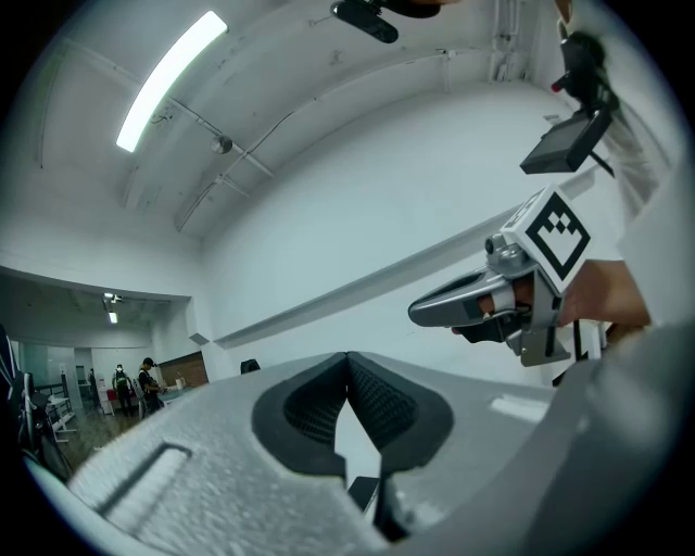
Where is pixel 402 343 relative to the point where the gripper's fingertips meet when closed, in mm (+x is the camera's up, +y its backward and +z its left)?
(-427, -1007, -388)

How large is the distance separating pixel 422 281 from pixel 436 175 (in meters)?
0.813

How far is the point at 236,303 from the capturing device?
160.3cm

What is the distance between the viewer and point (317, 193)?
1.385 metres

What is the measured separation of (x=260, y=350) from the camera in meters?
1.605

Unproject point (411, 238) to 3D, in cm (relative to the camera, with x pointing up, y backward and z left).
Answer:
(26.3, -104.2, -42.2)

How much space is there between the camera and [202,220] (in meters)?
1.908

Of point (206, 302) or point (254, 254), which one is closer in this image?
point (254, 254)

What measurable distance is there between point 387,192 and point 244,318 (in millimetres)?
1773

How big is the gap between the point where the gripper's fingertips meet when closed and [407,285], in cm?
113.5

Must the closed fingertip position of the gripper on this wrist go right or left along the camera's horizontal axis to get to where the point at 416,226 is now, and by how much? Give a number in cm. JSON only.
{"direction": "right", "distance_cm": 45.7}

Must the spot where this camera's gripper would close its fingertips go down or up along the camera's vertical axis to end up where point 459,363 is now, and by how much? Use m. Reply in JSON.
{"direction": "down", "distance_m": 0.542}

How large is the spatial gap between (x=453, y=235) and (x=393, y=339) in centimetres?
83.3

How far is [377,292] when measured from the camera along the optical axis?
1.234 m

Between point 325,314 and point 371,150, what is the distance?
1.513m

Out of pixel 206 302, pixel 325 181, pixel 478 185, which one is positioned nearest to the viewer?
pixel 478 185

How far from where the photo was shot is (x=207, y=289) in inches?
74.85

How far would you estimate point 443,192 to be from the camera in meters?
1.000

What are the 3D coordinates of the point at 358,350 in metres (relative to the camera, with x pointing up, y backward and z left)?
(-0.568, -1.224, -0.087)

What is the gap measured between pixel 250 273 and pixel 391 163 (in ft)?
5.515

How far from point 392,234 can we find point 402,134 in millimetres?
1020

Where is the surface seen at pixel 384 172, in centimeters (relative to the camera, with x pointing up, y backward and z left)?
(85.3, -117.9, -30.0)

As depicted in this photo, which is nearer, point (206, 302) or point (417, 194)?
point (417, 194)

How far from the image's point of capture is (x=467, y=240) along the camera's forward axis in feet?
3.406

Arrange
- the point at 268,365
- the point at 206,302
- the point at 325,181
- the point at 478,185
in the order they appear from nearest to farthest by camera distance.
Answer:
the point at 478,185 < the point at 325,181 < the point at 268,365 < the point at 206,302

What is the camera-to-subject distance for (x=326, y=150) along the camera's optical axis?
1440 mm

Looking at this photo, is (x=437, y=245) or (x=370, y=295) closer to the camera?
(x=437, y=245)
